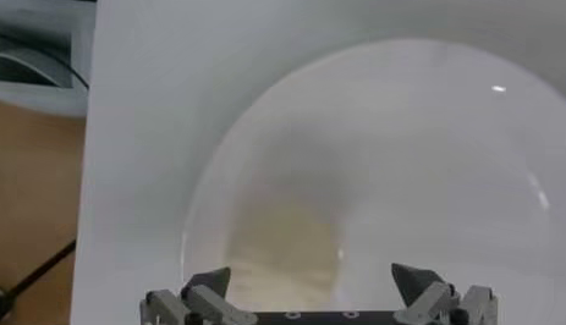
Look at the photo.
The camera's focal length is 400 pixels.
Report the depth value at the baozi at column 279, row 249.

Around 28.6 cm

Compute the depth of the point at column 94, row 169 in camera coordinates.

Around 29.1 cm

What's the straight distance from the point at column 198, row 15 over to the baozi at column 279, row 249?

Around 17.5 cm

